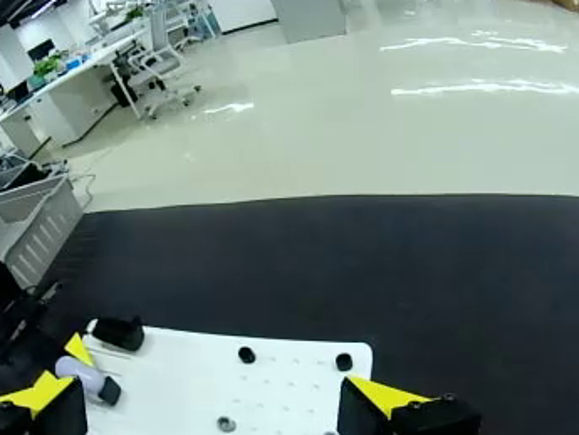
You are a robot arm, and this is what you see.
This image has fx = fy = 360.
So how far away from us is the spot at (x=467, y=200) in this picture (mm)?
Approx. 351 millimetres.
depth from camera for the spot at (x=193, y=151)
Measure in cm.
Approx. 232.7 centimetres.
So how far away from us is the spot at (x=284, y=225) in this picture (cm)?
Approx. 38.8 centimetres.
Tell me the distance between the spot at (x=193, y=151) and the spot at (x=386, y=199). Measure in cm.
Approx. 212.7 centimetres.
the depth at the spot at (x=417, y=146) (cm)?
Approx. 171.9 centimetres.
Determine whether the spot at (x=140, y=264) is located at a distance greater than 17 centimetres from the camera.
Yes.
